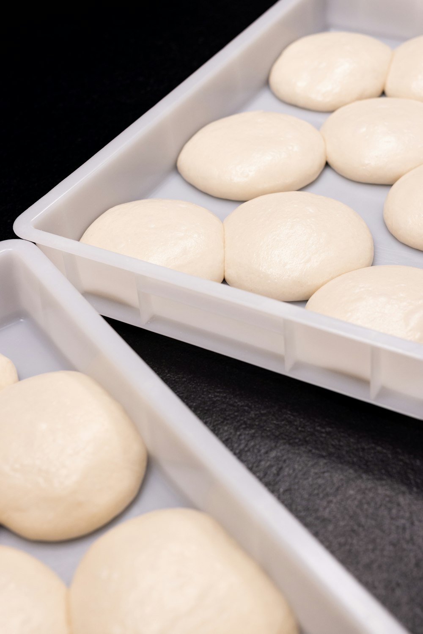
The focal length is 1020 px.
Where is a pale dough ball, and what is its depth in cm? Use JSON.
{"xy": [252, 155], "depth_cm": 88.2}
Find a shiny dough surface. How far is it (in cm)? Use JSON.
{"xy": [293, 243], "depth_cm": 80.1}
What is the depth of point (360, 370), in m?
0.708
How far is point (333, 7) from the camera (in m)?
1.070
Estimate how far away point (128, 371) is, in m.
0.675
